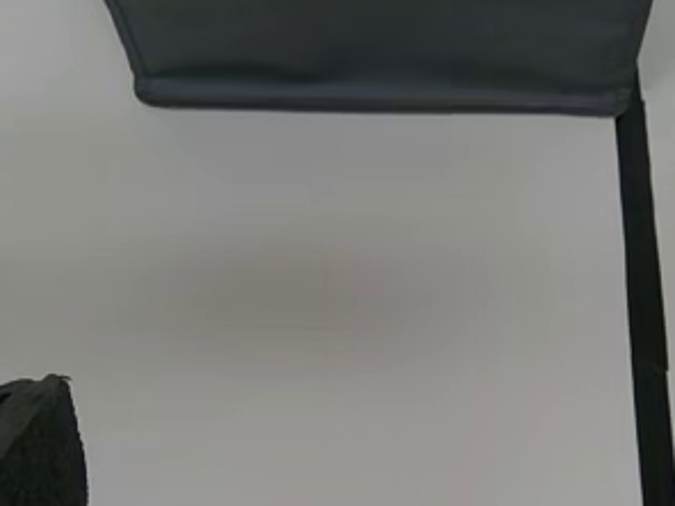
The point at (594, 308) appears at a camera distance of 47.0 cm.
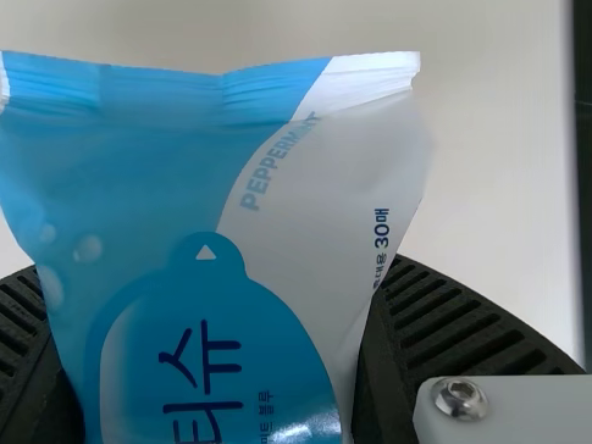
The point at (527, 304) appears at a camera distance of 21.3 cm.
